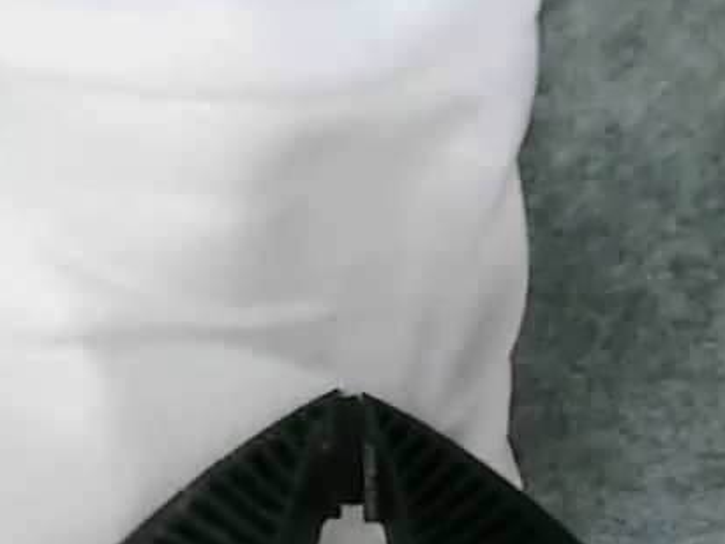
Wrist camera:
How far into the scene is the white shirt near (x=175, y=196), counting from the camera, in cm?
12.1 cm
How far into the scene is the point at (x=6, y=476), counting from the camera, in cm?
14.1 cm
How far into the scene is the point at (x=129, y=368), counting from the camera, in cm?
13.3 cm
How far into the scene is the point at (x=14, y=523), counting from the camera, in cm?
14.4 cm
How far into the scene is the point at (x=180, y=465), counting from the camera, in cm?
14.0 cm
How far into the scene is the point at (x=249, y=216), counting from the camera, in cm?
12.2 cm
